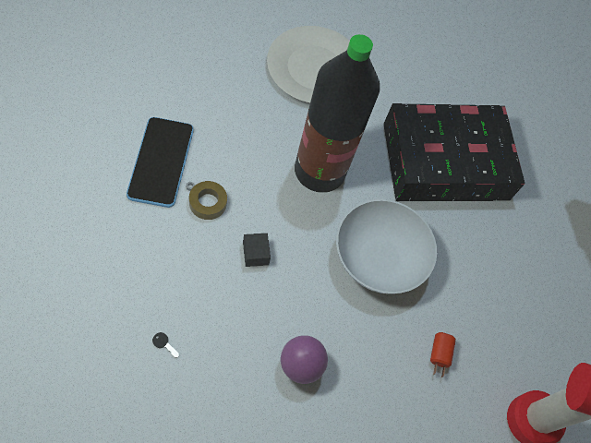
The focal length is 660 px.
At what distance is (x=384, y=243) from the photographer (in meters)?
1.055

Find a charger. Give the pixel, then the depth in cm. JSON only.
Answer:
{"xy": [442, 351], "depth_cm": 96.7}

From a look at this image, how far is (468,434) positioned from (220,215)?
492mm

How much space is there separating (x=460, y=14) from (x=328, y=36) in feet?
0.945

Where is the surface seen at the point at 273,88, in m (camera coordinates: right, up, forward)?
(-0.038, 0.236, 1.166)

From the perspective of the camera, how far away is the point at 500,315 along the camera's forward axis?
1.030m

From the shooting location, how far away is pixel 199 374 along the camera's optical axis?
0.929m

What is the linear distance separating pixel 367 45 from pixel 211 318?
17.49 inches

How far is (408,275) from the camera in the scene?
1.025 meters

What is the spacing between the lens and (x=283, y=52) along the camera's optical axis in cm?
119.2

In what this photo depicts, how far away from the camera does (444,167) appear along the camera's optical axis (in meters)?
1.065

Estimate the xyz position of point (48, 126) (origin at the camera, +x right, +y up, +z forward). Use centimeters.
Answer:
(-40.2, 15.4, 107.2)

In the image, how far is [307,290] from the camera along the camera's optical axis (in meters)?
1.006

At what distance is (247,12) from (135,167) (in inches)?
15.54

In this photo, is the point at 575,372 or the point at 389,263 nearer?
the point at 575,372

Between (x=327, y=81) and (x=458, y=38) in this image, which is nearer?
(x=327, y=81)

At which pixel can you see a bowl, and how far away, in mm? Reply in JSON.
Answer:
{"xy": [386, 246], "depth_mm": 1052}

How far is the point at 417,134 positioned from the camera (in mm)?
1087

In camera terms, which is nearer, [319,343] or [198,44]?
[319,343]
